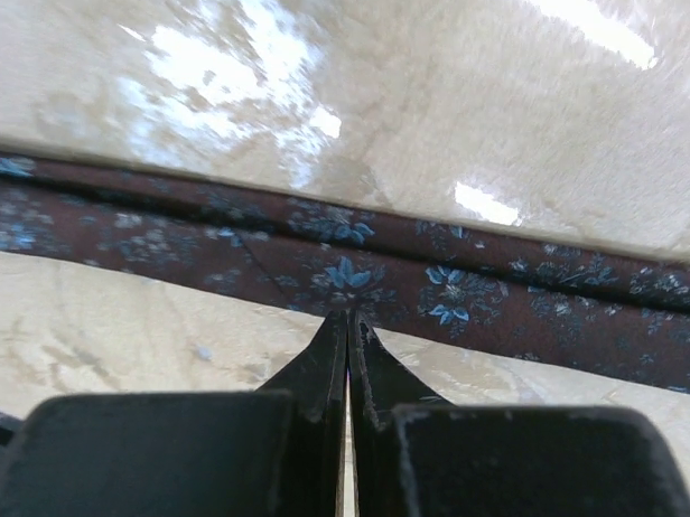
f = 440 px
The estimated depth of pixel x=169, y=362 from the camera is 8.0 in.
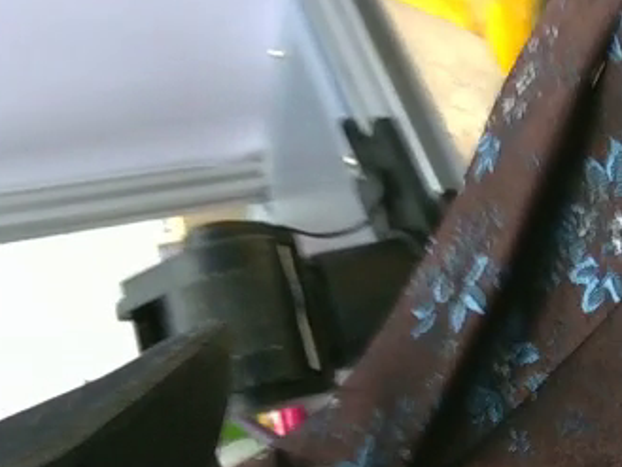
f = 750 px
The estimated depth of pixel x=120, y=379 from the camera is 4.5 in.
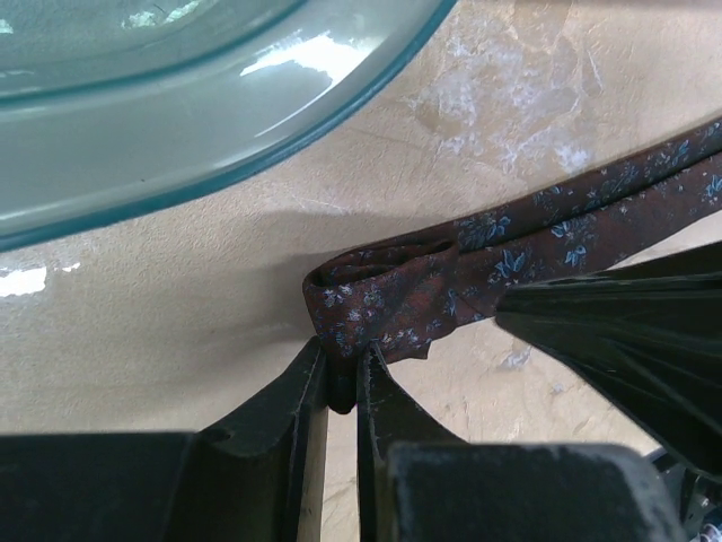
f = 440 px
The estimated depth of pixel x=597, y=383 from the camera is 5.7 in.
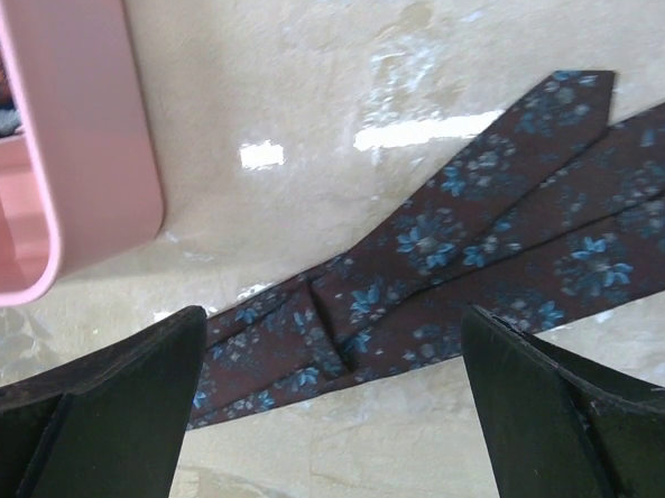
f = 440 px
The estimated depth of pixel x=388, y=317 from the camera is 8.4 in.
